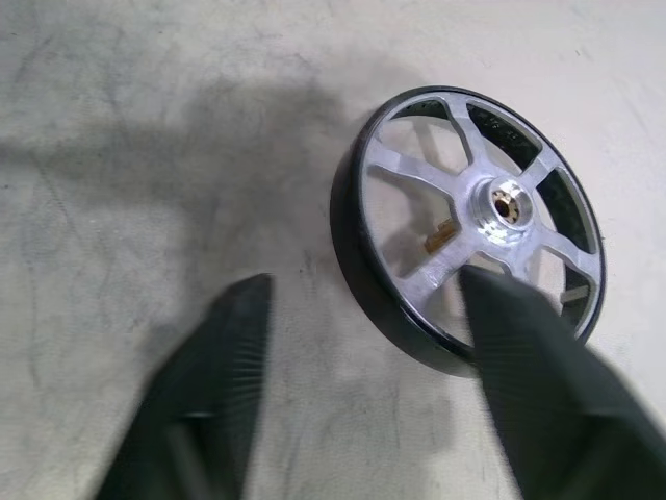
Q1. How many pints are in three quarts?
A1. There are six pints in three quarts.

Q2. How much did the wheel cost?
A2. Can't tell from the photo.

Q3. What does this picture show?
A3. A silver spoked wheel with a black rim lies on a scuffed, pale grey surface, with two blurry dark gripper fingers in front.

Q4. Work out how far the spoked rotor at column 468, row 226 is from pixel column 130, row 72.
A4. 4.3 in

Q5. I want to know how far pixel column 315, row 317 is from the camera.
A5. 4.6 in

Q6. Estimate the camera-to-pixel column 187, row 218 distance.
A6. 4.4 in

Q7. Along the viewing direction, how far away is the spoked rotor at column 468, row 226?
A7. 4.8 in

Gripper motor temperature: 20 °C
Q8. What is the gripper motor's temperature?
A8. 20 °C

